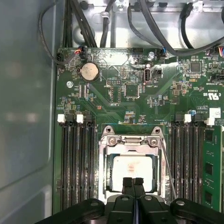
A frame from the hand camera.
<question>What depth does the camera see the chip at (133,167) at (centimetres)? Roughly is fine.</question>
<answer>20 centimetres</answer>
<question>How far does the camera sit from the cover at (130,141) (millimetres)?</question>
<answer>205 millimetres</answer>
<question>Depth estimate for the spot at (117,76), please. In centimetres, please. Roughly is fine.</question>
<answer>22 centimetres</answer>
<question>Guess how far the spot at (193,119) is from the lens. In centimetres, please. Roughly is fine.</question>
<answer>19 centimetres</answer>
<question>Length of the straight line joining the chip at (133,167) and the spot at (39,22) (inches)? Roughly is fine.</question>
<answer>7 inches</answer>
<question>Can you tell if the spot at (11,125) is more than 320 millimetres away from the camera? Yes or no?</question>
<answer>No</answer>
